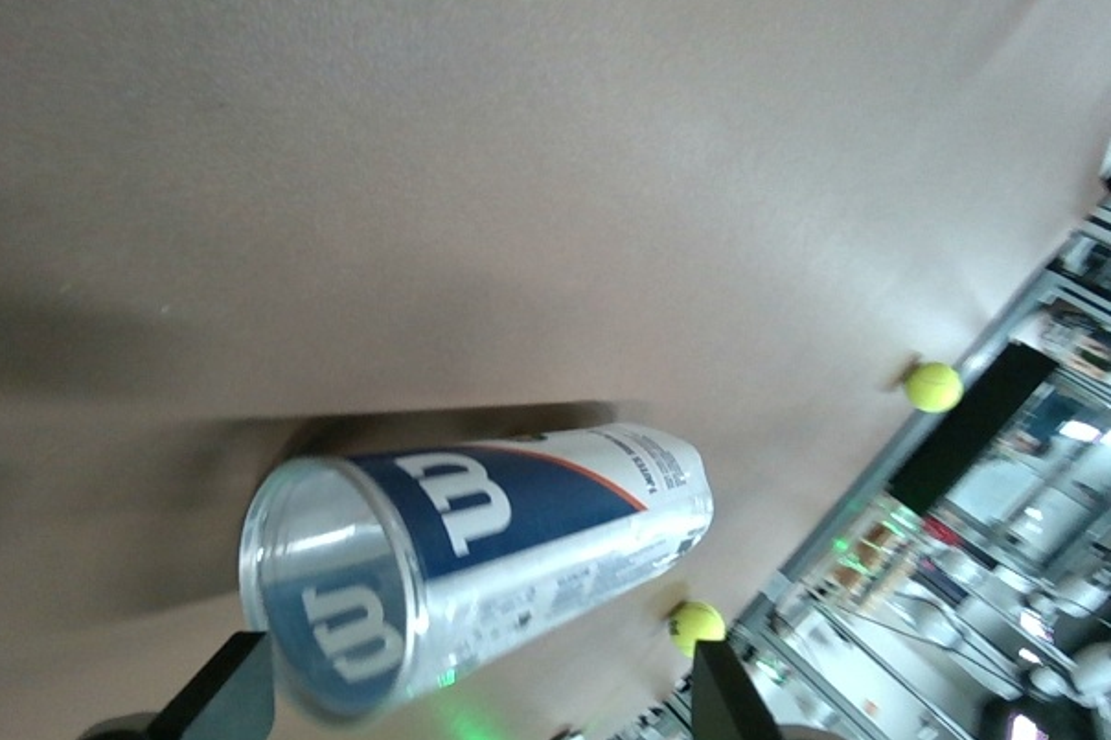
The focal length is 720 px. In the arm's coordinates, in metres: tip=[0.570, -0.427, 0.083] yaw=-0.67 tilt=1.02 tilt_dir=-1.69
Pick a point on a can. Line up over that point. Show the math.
Can: pixel (486, 556)
Spot straight below the gripper: (413, 592)
Error right in the picture ≈ 0.023 m
Error up in the picture ≈ -0.010 m (measured in the arm's xy plane; from this camera angle, the point appears above the landing spot)
Picture right, in the arm's axes = (cos(yaw), sin(yaw)) = (cos(-0.67), sin(-0.67)) = (0.784, -0.621)
Picture up, in the arm's axes = (-sin(yaw), cos(yaw)) = (0.621, 0.784)
Move = error right × picture right + error up × picture up = 0.023 × (0.784, -0.621) + (-0.010) × (0.621, 0.784) = (0.012, -0.022) m
Goal = tip + move = (0.570, -0.427) + (0.012, -0.022) = (0.582, -0.449) m
Distance to move = √(0.012² + (-0.022)²) = 0.025 m
Already lined up (within 0.02 m)? 0.025 ≥ 0.02, so no
